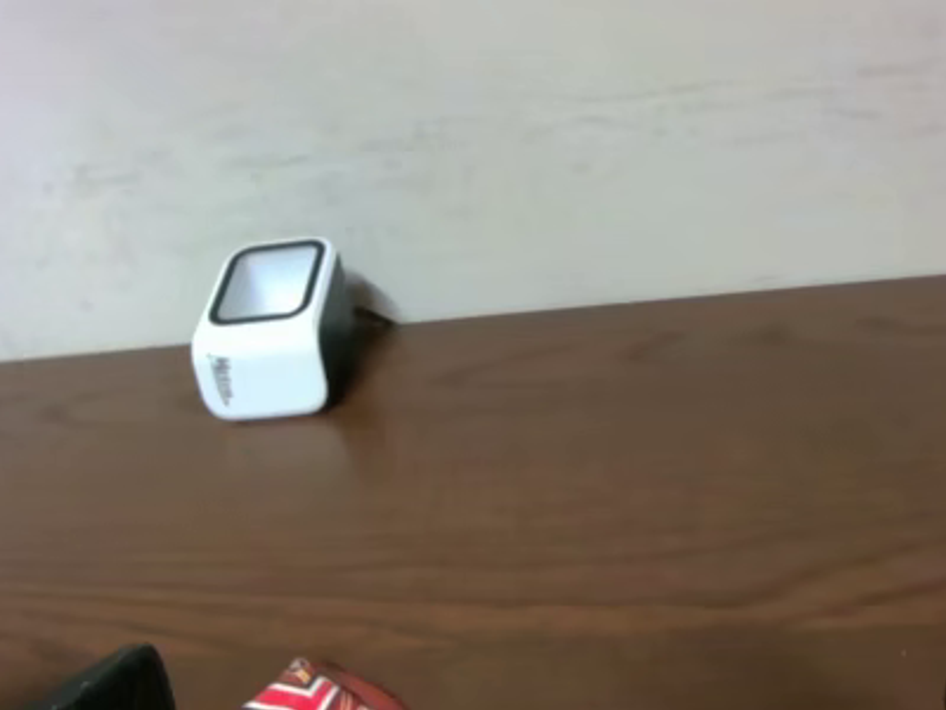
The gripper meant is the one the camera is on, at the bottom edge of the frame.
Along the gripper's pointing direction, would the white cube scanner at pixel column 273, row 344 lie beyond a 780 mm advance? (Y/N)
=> N
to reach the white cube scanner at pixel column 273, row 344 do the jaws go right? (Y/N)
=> N
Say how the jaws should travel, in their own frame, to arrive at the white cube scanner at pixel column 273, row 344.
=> 172 mm left, 81 mm down and 378 mm forward
